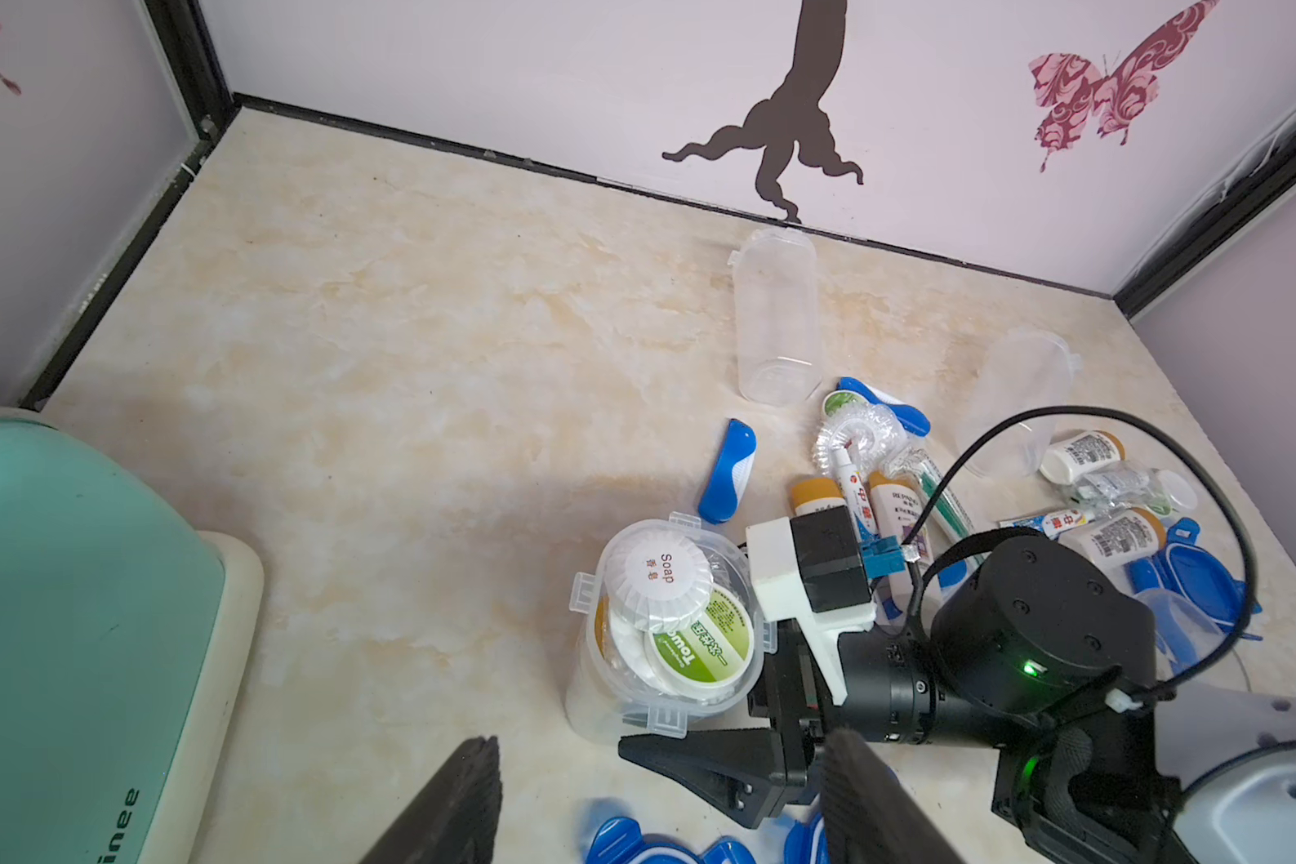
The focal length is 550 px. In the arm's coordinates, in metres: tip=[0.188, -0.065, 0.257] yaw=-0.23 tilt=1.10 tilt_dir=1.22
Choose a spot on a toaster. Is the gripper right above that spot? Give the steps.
Toaster: at (33, 668)
Where the gripper would land: (547, 841)
Offset right in the image ~ -0.176 m
Offset up in the image ~ 0.036 m
Image right, in the arm's axes = (cos(yaw), sin(yaw)) = (cos(-0.23), sin(-0.23)) = (0.974, -0.228)
Image up, in the arm's axes = (-sin(yaw), cos(yaw)) = (0.228, 0.974)
Move = offset right * image right + offset up * image up = -0.176 * (0.974, -0.228) + 0.036 * (0.228, 0.974) = (-0.163, 0.075) m
Goal = tip + move = (0.188, -0.065) + (-0.163, 0.075) = (0.025, 0.010) m
Distance to move = sqrt((-0.163)**2 + 0.075**2) = 0.179 m
Lined up (within 0.02 m)? 0.179 >= 0.02, so no
